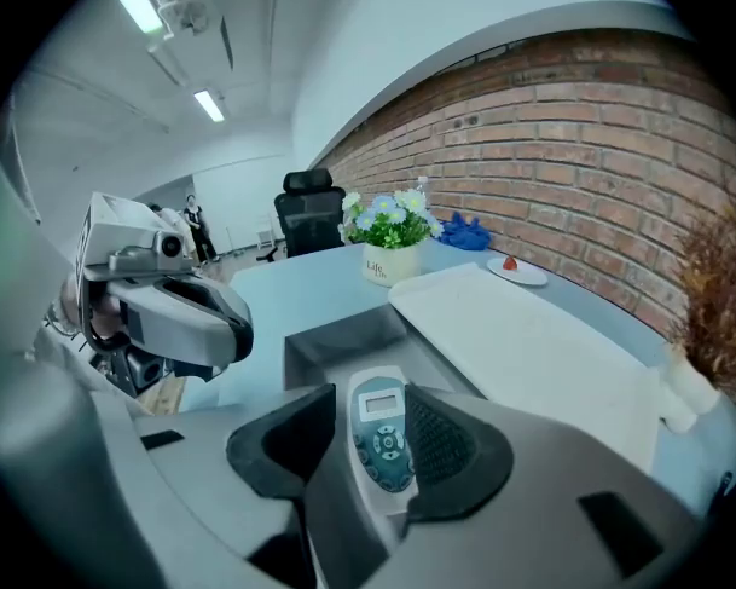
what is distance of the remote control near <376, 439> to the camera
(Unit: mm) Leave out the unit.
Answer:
108
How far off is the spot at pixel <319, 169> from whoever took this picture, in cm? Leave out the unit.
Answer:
115.3
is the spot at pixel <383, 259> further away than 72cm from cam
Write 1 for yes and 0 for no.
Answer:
0
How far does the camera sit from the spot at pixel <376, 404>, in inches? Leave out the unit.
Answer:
5.0
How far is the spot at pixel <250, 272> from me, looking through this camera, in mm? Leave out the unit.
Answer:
511
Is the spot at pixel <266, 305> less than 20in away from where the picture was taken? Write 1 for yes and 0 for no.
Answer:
1
